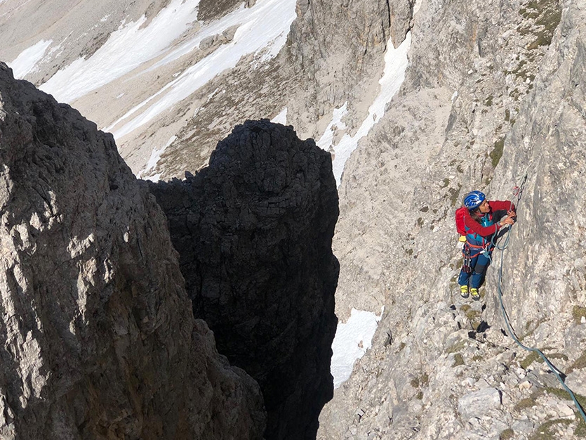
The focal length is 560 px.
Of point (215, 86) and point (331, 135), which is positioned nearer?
point (331, 135)

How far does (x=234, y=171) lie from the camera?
32.6 meters

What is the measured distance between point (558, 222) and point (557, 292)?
1512 millimetres

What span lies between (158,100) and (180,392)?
181 ft

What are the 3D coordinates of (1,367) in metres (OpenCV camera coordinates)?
(-6.66, 3.37, 12.81)

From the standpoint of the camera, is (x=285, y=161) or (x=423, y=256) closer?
(x=423, y=256)

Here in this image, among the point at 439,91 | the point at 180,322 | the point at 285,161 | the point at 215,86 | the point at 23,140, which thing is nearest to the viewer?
the point at 23,140

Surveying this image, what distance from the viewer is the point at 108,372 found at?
1599 cm

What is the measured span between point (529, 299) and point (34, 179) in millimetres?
12497

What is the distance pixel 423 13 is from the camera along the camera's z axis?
32252mm

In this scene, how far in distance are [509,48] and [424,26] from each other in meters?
10.4

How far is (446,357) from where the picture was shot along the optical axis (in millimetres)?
13633

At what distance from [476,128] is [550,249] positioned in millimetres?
10362

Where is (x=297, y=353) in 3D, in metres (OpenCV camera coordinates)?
(0.29, 7.88, 32.98)

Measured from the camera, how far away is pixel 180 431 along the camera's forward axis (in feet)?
64.1

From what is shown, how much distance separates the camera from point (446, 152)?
23.4 metres

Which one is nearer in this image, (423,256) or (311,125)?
(423,256)

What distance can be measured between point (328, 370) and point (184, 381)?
45.7ft

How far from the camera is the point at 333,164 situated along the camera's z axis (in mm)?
35413

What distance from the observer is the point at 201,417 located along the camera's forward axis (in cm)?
2069

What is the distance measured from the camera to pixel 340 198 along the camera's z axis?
3301 centimetres

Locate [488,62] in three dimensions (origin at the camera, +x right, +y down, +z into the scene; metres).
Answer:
(8.30, -6.65, 23.38)

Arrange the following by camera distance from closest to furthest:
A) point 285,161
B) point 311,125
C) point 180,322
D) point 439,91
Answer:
point 180,322, point 439,91, point 285,161, point 311,125
